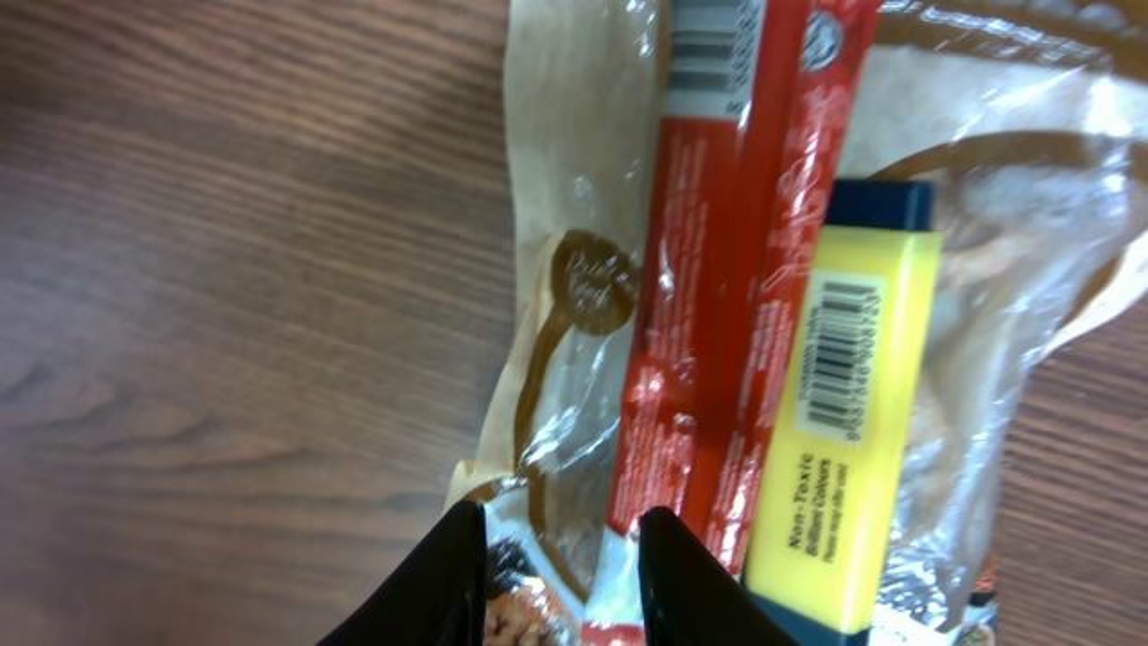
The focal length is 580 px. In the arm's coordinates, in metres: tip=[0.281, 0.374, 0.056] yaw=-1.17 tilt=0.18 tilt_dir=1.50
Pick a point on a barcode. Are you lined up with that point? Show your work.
Barcode: at (714, 36)
Spot straight below the gripper: (595, 421)
Gap right in the image ≈ 0.018 m
Gap up in the image ≈ 0.076 m
Image right, in the arm's axes = (cos(yaw), sin(yaw)) = (cos(-1.17), sin(-1.17)) = (0.390, -0.921)
Image up, in the arm's axes = (-sin(yaw), cos(yaw)) = (0.921, 0.390)
Move = gap right × image right + gap up × image up = 0.018 × (0.390, -0.921) + 0.076 × (0.921, 0.390) = (0.077, 0.013) m
Target = tip + move = (0.281, 0.374) + (0.077, 0.013) = (0.358, 0.387) m
Length of the move = √(0.077² + 0.013²) = 0.078 m
Lined up (within 0.02 m)? 0.078 ≥ 0.02, so no
